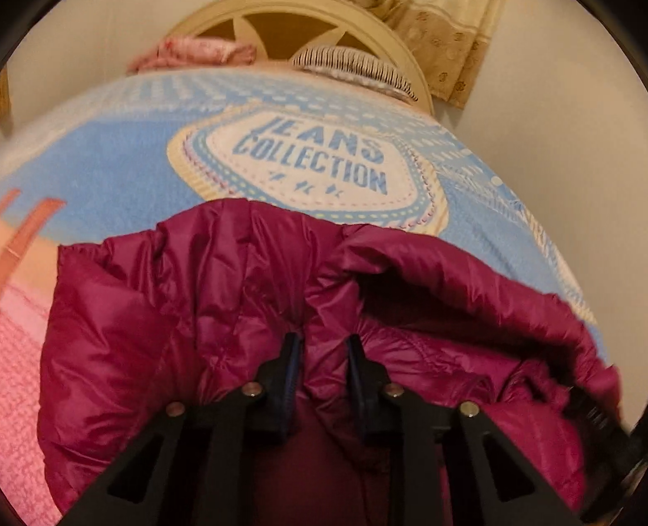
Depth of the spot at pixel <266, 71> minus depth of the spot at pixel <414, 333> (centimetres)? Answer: 60.2
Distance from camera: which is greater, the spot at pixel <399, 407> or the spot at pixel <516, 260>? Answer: spot at pixel <516, 260>
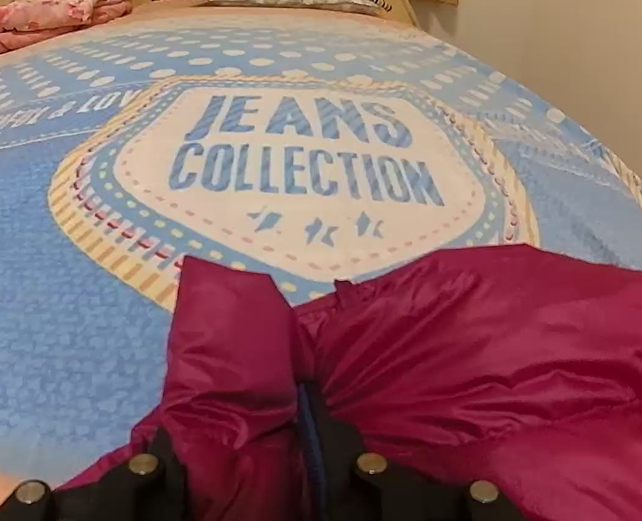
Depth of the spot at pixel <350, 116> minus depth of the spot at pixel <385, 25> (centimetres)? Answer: -51.5
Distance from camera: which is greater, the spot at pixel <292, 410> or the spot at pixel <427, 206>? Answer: spot at pixel <427, 206>
